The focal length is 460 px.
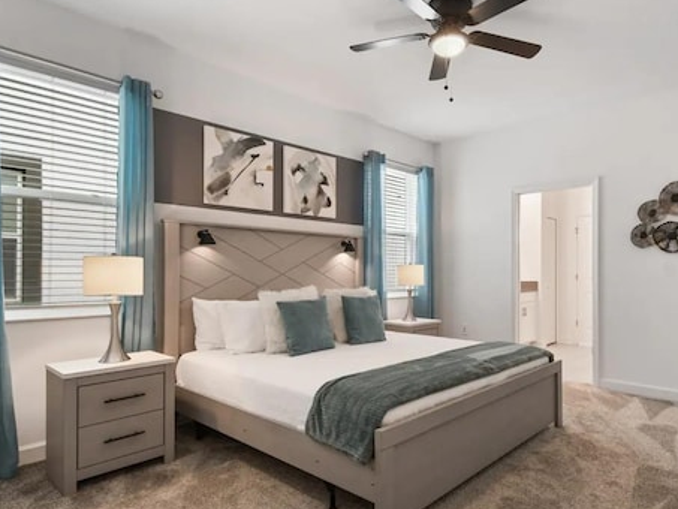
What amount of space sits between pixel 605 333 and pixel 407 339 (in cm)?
208

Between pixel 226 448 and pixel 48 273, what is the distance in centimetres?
157

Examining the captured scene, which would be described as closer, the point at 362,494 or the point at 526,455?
the point at 362,494

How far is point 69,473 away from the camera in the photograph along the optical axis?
2522 millimetres

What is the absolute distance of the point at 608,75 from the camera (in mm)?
3669

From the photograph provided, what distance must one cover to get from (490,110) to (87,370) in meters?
4.08

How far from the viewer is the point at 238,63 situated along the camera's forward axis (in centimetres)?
377

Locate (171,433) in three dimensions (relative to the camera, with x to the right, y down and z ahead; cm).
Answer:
(-100, 108, 289)

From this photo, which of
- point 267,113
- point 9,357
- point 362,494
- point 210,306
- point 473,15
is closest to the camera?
point 362,494

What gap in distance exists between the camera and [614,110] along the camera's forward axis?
14.0 feet

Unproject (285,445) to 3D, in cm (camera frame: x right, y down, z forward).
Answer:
(-27, 100, 244)

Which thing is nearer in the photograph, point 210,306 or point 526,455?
point 526,455

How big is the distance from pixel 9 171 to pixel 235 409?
6.35 feet

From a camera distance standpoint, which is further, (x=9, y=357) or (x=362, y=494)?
(x=9, y=357)

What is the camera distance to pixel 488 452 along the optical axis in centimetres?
254

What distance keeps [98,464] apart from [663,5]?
421 centimetres

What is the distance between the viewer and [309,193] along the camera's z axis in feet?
14.5

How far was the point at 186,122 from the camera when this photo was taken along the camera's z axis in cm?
366

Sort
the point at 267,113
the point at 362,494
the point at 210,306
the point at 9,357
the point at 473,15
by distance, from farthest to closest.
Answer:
1. the point at 267,113
2. the point at 210,306
3. the point at 9,357
4. the point at 473,15
5. the point at 362,494

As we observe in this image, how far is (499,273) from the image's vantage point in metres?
5.19

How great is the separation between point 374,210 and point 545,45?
2249mm

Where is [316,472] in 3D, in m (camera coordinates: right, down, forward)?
(-0.10, 1.07, 2.26)

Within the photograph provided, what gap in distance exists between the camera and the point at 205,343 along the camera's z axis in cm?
343
